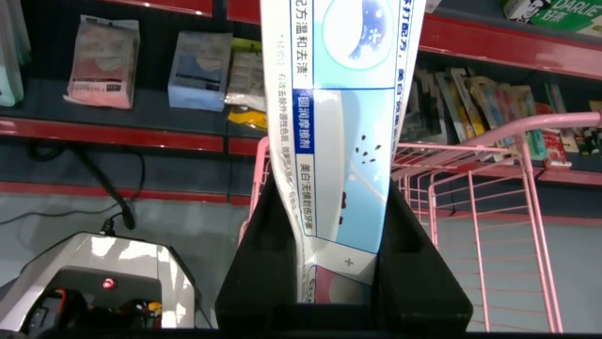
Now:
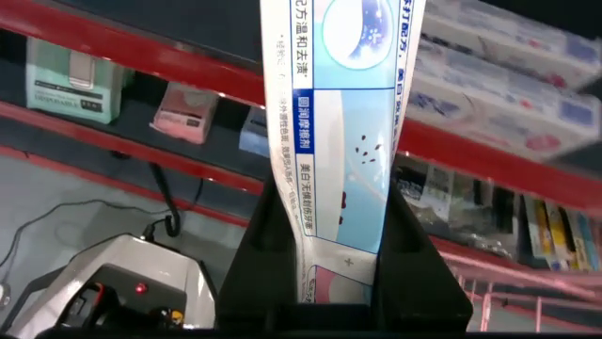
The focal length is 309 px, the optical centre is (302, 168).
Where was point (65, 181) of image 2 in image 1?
out of view
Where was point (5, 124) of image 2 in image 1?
out of view
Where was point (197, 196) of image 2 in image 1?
[141, 181]
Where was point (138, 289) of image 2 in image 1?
[106, 285]
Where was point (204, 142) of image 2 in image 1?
[131, 106]
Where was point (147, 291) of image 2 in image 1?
[116, 285]
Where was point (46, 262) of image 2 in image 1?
out of view
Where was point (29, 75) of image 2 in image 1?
out of view
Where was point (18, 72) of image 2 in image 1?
out of view
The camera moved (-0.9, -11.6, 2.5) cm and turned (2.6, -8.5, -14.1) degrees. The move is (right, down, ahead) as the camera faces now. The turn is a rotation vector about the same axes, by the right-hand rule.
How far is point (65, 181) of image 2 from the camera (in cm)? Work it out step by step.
Match in image 1: out of view, so can't triangulate
Depth by eye ≈ 109.0 cm
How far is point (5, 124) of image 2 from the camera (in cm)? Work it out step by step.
Match in image 1: out of view, so can't triangulate
Depth by eye ≈ 103.4 cm
